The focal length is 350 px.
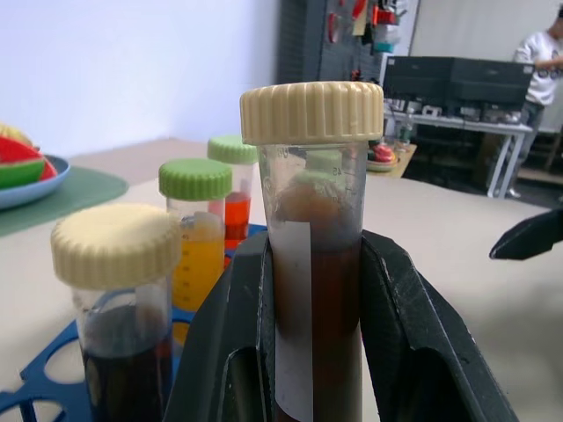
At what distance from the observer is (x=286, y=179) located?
78 millimetres

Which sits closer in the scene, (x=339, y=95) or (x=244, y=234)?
(x=339, y=95)

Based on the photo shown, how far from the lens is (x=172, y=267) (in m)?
0.11

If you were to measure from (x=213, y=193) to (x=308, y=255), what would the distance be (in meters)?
0.10

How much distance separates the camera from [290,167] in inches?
3.03

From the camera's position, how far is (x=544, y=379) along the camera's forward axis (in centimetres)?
21.5

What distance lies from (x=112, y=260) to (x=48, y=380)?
0.256ft

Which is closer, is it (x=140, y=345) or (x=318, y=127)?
(x=318, y=127)

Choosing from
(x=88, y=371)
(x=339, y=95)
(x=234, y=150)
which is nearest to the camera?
(x=339, y=95)

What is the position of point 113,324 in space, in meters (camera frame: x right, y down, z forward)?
(-0.054, 0.036, 0.112)

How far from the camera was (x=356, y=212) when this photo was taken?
0.08 m

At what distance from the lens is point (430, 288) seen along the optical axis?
69 mm

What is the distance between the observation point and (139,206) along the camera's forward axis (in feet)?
0.40

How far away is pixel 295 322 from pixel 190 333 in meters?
0.03

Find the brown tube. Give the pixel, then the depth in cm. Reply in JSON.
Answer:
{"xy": [307, 291], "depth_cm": 8.1}

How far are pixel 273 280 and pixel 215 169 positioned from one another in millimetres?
99

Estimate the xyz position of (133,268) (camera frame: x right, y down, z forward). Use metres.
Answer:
(-0.044, 0.017, 0.103)

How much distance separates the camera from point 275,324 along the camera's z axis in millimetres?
88
